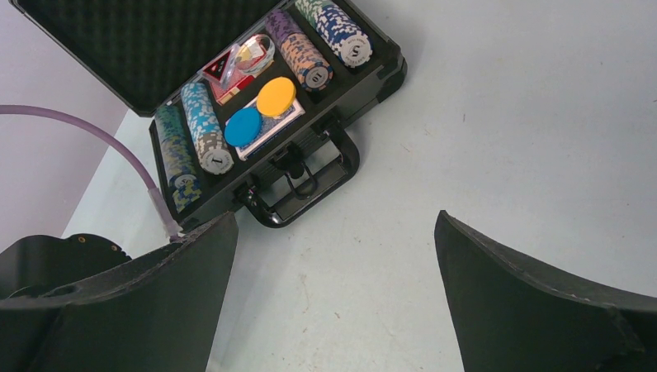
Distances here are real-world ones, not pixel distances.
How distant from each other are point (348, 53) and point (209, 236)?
1.082ft

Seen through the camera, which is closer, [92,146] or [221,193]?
[221,193]

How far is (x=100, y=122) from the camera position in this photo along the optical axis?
727mm

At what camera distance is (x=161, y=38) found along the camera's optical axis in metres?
0.495

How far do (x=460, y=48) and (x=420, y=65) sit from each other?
0.047 metres

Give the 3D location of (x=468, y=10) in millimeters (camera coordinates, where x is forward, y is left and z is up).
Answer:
(409, -165, 207)

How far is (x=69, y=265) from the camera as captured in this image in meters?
0.205

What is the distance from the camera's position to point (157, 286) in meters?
0.085

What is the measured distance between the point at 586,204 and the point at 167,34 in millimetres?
533

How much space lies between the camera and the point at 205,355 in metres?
0.118

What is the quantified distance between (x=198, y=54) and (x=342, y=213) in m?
0.326

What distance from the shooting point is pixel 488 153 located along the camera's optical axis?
334mm

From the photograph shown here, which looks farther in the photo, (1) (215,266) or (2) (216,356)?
(2) (216,356)

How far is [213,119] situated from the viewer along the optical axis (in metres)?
0.453

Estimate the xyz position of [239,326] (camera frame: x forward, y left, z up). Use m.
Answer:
(0.388, 0.096, -0.152)

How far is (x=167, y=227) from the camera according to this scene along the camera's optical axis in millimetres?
424

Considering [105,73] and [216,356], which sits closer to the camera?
[216,356]
